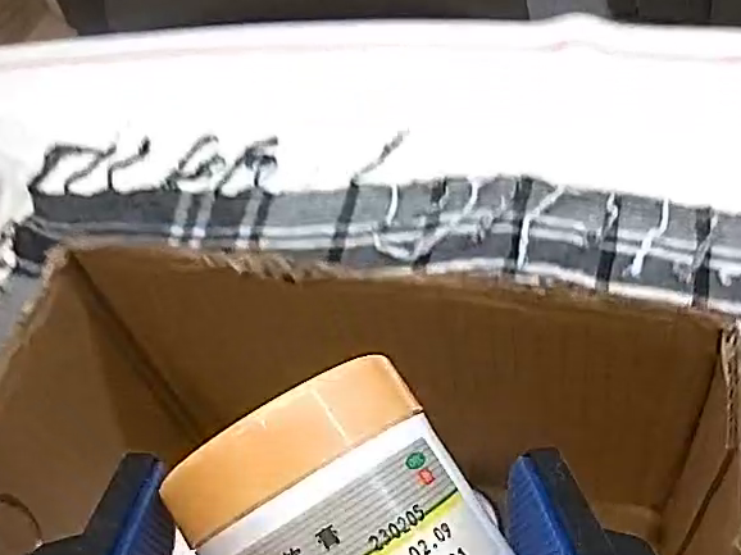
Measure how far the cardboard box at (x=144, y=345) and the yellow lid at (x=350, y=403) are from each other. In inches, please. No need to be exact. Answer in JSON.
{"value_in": 9}

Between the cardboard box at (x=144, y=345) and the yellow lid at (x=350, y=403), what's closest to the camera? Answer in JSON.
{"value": "yellow lid"}

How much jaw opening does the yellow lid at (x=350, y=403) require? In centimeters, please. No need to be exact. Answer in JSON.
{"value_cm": 1}

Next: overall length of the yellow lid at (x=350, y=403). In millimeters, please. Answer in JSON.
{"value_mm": 37}

